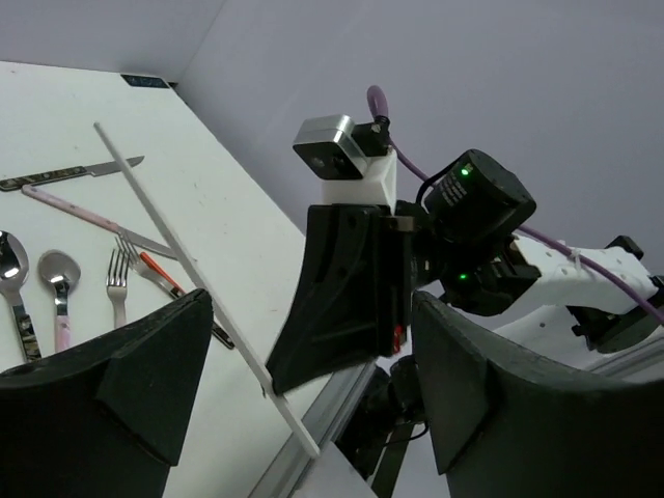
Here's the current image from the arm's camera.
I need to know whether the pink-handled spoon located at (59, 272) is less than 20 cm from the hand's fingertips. no
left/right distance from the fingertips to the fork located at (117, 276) 10.2 in to the left
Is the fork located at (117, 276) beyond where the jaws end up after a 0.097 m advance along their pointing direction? yes
